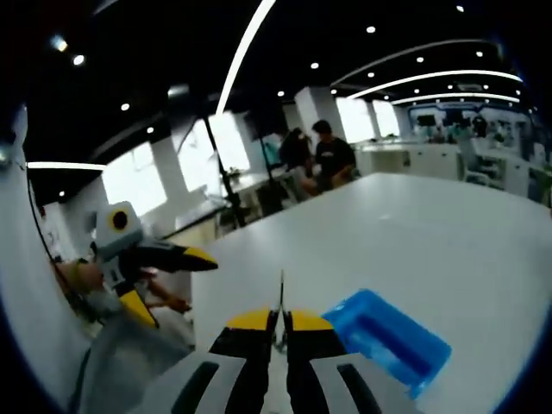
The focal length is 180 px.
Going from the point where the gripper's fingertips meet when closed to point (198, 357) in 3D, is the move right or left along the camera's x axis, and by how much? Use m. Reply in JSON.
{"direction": "left", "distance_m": 0.033}

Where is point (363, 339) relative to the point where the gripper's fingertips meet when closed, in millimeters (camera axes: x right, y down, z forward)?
(118, 109, 75)

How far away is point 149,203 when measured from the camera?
3539 millimetres

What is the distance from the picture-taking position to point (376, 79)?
3.154 meters

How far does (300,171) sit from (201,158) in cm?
267.8

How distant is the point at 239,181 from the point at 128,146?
3.070m

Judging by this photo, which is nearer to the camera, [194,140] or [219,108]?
[219,108]

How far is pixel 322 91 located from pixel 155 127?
3856 mm

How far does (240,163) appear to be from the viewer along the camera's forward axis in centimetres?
405.6

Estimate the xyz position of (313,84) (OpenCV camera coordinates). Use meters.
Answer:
(0.806, -3.100, 3.277)

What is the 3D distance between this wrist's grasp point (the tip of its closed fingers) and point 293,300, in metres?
0.223

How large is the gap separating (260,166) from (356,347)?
14.120 feet

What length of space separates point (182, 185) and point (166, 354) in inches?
168.21

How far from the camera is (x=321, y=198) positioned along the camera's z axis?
2.810ft

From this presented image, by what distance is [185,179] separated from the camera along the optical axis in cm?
379.9

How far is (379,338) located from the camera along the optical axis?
189mm

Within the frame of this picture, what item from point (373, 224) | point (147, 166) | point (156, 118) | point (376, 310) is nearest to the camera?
point (376, 310)

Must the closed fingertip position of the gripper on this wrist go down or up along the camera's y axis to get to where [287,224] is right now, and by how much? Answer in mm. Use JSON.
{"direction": "up", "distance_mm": 46}

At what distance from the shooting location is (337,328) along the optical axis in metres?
0.228

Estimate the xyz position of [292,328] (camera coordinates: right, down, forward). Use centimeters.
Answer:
(0.7, 5.3, 7.9)

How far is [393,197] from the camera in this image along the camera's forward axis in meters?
0.629

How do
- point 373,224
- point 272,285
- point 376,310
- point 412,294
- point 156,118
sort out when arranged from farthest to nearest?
point 156,118 > point 373,224 > point 272,285 > point 412,294 > point 376,310

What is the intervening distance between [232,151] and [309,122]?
190.1 cm

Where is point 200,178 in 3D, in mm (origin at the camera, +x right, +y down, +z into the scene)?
(-1813, -992, 3918)

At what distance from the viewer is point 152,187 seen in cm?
349.1

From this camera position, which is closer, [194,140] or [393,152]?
[393,152]

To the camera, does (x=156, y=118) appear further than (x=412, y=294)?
Yes
